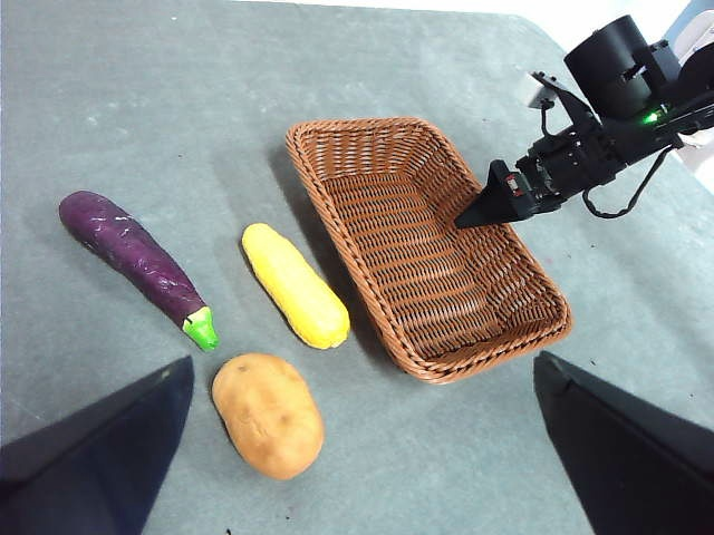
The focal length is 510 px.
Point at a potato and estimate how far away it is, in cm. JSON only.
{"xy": [268, 415], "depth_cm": 33.0}
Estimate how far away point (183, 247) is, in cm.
45.3
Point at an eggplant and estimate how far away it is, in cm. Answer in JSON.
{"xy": [137, 265], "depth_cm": 38.8}
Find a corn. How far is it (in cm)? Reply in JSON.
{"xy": [295, 284], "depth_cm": 42.2}
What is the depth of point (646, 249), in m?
0.689
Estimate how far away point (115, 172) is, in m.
0.479
